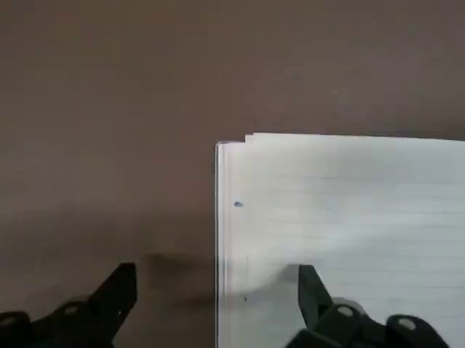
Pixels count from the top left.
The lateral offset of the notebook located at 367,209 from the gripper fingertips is 3 inches right.
